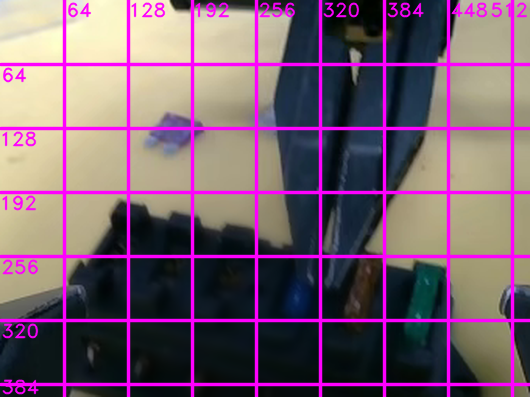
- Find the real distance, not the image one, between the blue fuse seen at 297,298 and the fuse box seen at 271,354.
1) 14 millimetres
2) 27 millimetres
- 1) 14 millimetres
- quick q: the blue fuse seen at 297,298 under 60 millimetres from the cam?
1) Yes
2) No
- 2) No
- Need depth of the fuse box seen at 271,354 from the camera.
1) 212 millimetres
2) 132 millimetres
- 2) 132 millimetres
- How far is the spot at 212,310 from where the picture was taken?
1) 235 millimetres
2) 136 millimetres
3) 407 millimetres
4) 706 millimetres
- 2) 136 millimetres
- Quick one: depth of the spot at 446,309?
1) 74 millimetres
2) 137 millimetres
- 2) 137 millimetres
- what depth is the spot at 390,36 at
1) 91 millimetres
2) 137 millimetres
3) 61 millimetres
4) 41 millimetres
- 2) 137 millimetres
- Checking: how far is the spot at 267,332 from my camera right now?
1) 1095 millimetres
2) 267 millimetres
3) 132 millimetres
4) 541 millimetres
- 3) 132 millimetres
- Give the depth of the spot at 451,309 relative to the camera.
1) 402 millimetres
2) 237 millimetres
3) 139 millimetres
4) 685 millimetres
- 3) 139 millimetres
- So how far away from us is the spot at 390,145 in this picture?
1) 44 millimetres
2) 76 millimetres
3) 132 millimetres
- 3) 132 millimetres
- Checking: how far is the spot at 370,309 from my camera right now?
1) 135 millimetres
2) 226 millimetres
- 1) 135 millimetres
